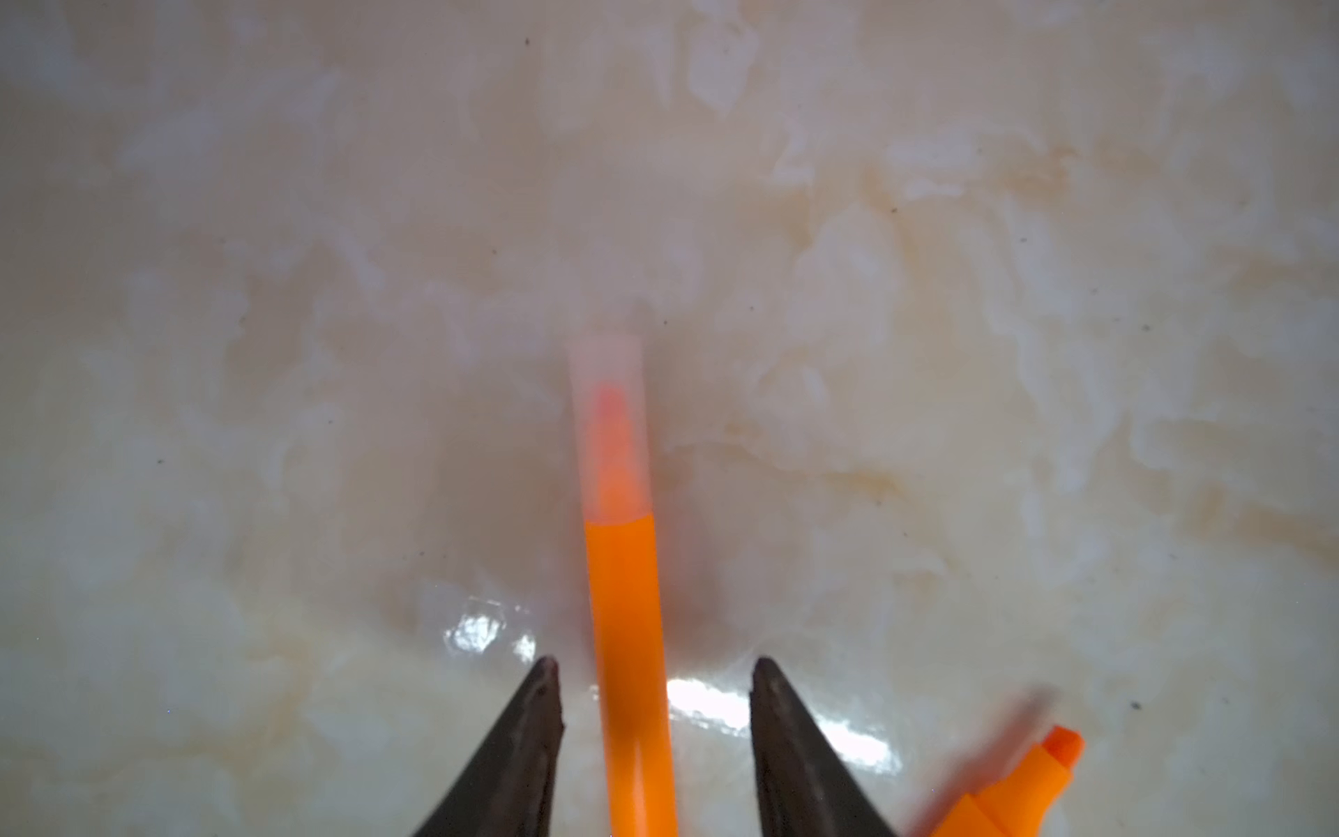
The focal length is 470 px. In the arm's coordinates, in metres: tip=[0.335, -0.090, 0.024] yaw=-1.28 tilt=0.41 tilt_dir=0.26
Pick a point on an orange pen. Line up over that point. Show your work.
Orange pen: pixel (626, 653)
Where the gripper would land: (647, 677)
Gap right in the picture ≈ -0.005 m
Gap up in the picture ≈ 0.006 m
Picture right, in the arm's axes = (cos(yaw), sin(yaw)) = (cos(-1.28), sin(-1.28)) = (0.287, -0.958)
Picture up, in the arm's axes = (-sin(yaw), cos(yaw)) = (0.958, 0.287)
Move = gap right * picture right + gap up * picture up = -0.005 * (0.287, -0.958) + 0.006 * (0.958, 0.287) = (0.004, 0.007) m
Goal = tip + move = (0.335, -0.090) + (0.004, 0.007) = (0.339, -0.083) m
Distance to move = sqrt(0.004^2 + 0.007^2) = 0.008 m
Lined up before the move (within 0.02 m)? 0.008 < 0.02, so yes
